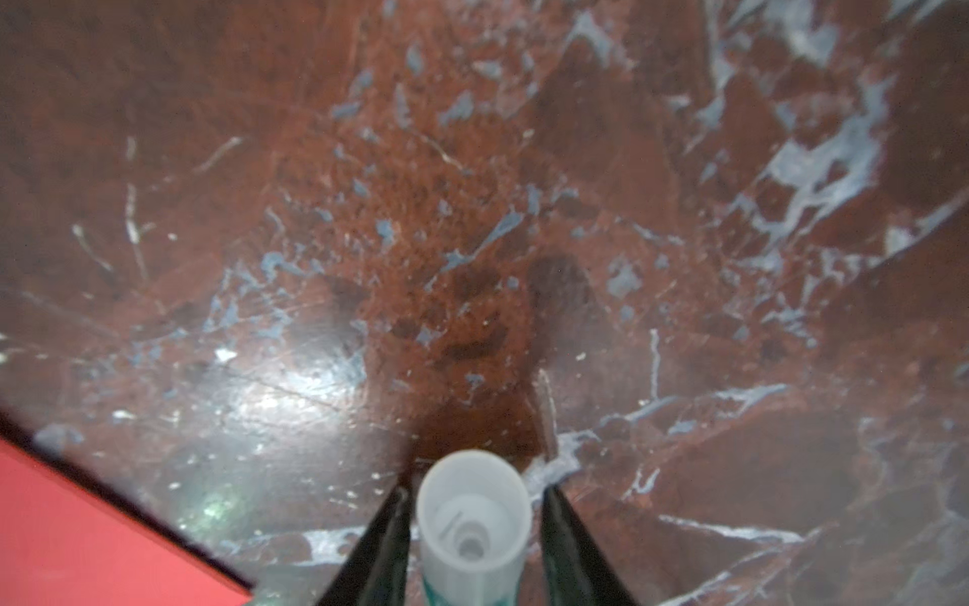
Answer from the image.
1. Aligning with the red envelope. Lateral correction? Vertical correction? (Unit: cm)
left by 10.6 cm; down by 0.8 cm
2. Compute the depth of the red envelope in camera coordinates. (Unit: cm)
9.1 cm
